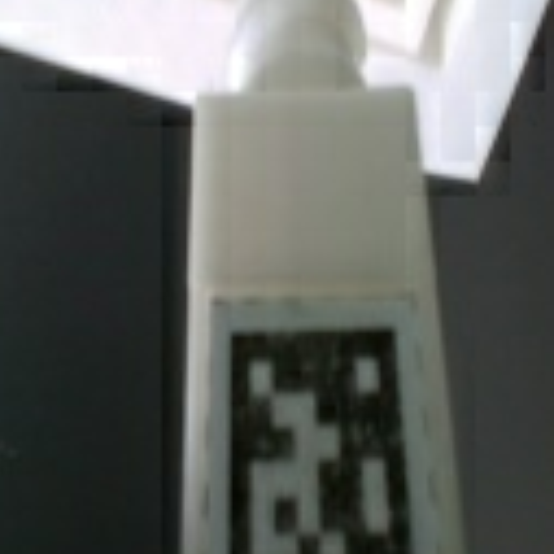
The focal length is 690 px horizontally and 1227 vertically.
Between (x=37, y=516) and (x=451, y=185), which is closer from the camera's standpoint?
(x=451, y=185)

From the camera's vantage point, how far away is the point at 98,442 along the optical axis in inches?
11.26

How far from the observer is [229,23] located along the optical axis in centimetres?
17.0

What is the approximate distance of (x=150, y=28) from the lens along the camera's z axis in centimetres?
17.0

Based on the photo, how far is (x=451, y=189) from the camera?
230 millimetres

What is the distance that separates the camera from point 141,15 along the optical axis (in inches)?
6.64

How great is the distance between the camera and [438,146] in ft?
0.62

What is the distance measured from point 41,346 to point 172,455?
0.201 ft

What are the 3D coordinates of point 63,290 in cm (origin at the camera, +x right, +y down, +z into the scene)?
(-7.7, 0.3, 24.7)

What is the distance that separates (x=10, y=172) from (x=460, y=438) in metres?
0.18

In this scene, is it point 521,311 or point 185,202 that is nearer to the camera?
point 185,202

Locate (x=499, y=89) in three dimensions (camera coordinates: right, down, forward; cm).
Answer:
(5.8, -2.7, 18.0)

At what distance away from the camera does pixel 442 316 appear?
257mm

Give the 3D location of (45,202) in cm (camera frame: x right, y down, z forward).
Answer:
(-7.7, -1.4, 22.9)

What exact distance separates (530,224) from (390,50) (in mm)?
88

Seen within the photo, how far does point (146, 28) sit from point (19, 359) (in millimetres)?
126

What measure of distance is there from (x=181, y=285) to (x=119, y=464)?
7.1 cm

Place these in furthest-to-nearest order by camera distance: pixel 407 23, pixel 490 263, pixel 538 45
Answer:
pixel 490 263
pixel 538 45
pixel 407 23

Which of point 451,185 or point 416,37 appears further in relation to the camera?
point 451,185

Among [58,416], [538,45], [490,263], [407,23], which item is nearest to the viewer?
[407,23]

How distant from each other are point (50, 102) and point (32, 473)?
0.12 metres

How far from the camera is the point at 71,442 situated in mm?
286

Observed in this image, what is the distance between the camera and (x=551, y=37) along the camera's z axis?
207 mm
